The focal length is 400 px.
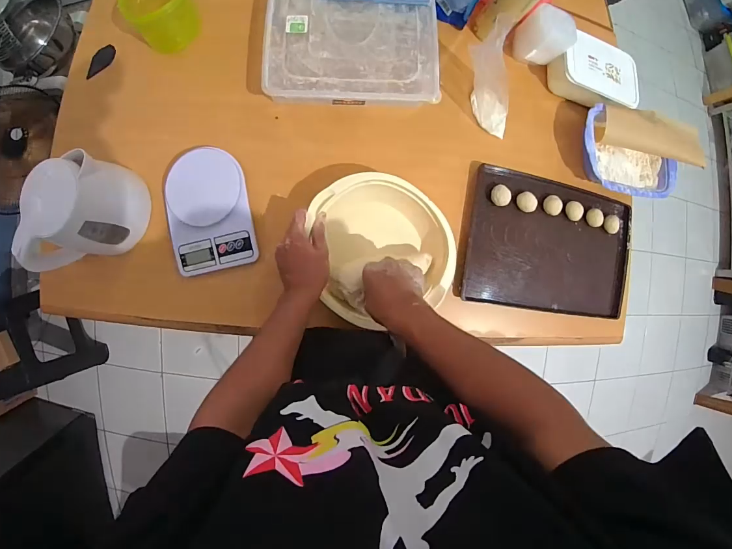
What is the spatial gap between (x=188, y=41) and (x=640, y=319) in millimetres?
1946

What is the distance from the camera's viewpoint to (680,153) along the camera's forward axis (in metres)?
0.615

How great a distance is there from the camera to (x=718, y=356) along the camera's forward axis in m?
1.602

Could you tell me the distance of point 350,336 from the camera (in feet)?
1.743

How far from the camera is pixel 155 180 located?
1.953ft

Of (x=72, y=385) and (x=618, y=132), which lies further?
(x=72, y=385)

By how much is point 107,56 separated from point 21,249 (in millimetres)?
431

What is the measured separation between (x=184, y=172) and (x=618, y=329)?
88.1cm

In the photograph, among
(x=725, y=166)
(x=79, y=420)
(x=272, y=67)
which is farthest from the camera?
(x=725, y=166)

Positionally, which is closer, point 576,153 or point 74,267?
point 74,267

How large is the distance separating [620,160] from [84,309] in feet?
3.471

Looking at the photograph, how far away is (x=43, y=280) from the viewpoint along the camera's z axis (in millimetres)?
571

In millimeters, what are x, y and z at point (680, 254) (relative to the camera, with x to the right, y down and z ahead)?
(1560, -99, 1536)

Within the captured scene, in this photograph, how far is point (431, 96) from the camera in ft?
1.936

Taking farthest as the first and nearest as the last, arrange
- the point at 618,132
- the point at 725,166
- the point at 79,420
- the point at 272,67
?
the point at 725,166 → the point at 79,420 → the point at 618,132 → the point at 272,67

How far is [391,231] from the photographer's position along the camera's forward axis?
665 millimetres

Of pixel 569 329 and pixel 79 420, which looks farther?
pixel 79 420

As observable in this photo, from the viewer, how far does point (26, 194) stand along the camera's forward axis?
0.380 meters

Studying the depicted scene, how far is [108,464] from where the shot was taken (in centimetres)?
123.2

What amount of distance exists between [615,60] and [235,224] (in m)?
0.786

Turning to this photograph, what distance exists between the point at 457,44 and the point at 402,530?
751 mm

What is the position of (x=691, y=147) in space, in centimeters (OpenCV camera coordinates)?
(69.2, -26.8, 60.7)

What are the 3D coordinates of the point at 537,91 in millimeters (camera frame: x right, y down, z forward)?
(339, -361, 680)
